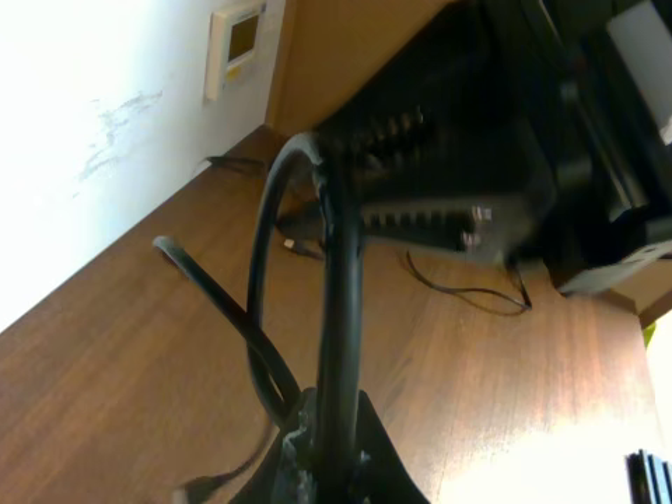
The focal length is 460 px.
farther from camera (the spot at pixel 500,101 vs the spot at pixel 55,305) = the spot at pixel 55,305
measured depth of the spot at pixel 408,154 = 5.2 inches
the spot at pixel 499,240 depth estimate = 5.8 inches
larger camera distance the spot at pixel 102,27 or the spot at pixel 503,352 = the spot at pixel 503,352
camera range to the spot at pixel 611,132 = 4.4 inches
